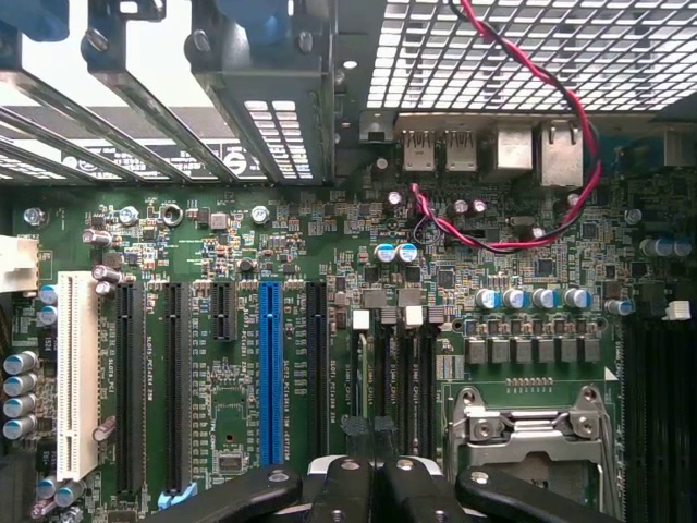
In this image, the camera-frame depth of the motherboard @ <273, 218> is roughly 8 inches.
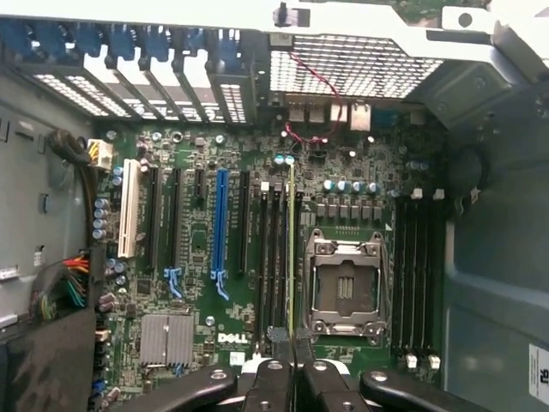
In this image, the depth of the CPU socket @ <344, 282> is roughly 12 inches.
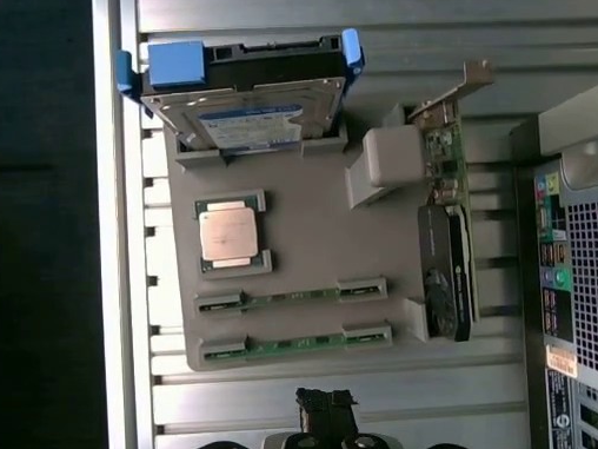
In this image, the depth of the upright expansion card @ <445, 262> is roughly 12 inches.
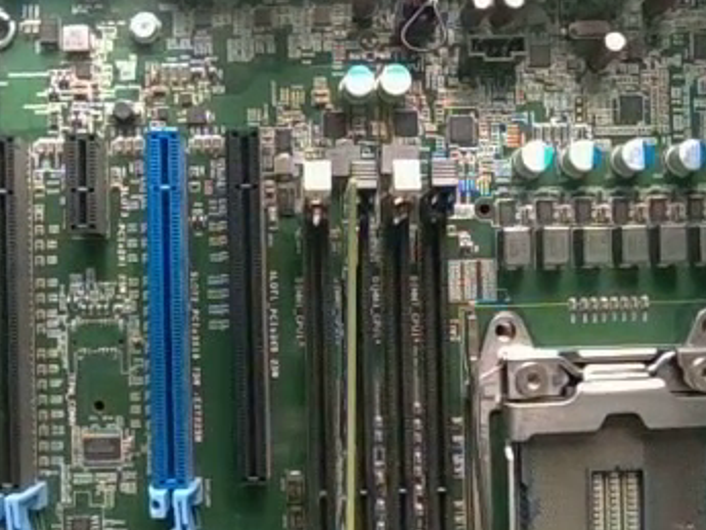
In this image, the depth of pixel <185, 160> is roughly 8 inches.
